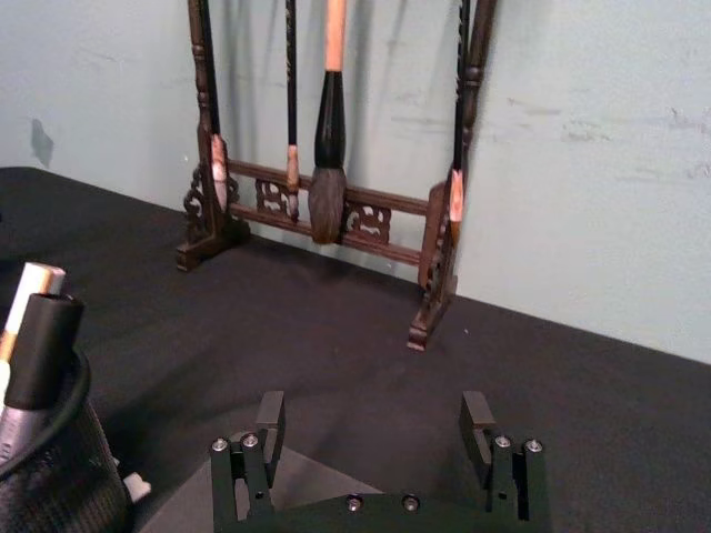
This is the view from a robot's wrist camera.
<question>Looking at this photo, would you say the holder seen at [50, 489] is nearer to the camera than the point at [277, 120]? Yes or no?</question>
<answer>yes</answer>
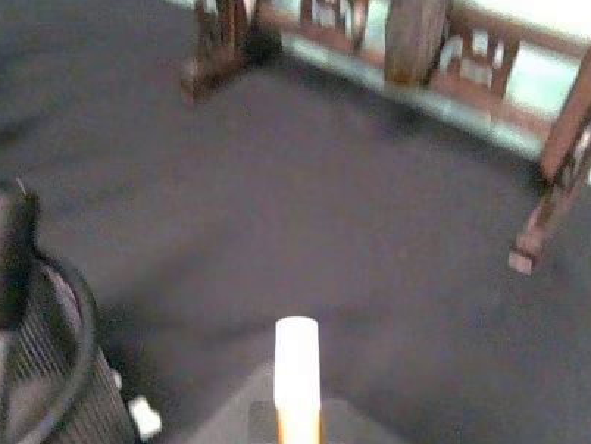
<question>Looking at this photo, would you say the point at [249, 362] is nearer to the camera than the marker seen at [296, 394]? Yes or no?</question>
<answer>no</answer>
